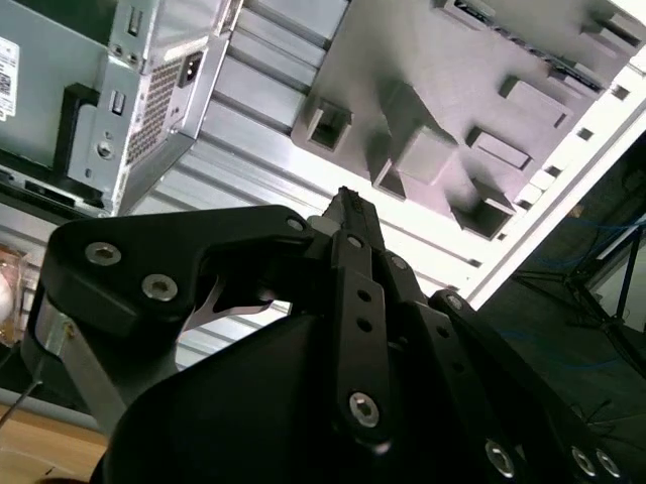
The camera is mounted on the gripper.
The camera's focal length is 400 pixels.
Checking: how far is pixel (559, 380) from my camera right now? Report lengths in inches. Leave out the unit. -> 66
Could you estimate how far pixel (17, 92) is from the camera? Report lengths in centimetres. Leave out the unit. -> 20
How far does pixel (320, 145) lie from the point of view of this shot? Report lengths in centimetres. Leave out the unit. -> 32
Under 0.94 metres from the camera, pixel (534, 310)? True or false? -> false
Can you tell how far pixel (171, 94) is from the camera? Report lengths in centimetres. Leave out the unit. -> 28
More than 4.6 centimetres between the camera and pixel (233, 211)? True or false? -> true
